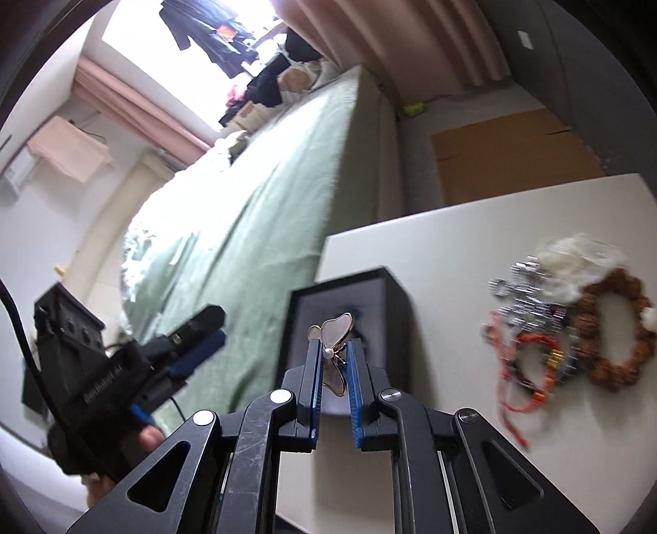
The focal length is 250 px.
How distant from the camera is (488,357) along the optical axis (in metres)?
0.161

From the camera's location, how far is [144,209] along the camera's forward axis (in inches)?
41.81

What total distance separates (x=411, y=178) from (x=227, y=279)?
845mm

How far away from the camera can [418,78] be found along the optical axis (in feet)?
3.297

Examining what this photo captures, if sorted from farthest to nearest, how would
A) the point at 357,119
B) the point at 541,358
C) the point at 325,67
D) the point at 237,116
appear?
the point at 237,116, the point at 325,67, the point at 357,119, the point at 541,358

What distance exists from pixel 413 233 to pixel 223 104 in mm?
2199

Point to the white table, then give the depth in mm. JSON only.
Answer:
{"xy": [452, 230], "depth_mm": 233}

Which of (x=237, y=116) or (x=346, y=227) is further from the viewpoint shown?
(x=237, y=116)

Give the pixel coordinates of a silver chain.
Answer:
(530, 304)

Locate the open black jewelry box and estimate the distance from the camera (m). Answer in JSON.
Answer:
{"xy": [396, 316], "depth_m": 0.187}

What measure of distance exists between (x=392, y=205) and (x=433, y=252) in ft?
1.600

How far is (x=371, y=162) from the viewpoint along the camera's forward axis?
62.8cm

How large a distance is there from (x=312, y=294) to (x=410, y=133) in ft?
4.230

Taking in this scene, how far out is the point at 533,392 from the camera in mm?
124

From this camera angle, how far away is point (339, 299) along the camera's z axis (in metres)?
0.237

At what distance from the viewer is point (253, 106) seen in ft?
4.627

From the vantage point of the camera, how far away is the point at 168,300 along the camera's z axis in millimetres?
819

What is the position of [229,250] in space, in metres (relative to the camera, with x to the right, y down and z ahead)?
(-0.247, -0.077, 0.578)

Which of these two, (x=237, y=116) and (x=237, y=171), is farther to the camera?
(x=237, y=116)

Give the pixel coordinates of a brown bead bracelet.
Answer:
(616, 362)

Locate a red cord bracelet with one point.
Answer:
(522,370)

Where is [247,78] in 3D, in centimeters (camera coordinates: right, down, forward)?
(-72.0, -174.8, 155.1)
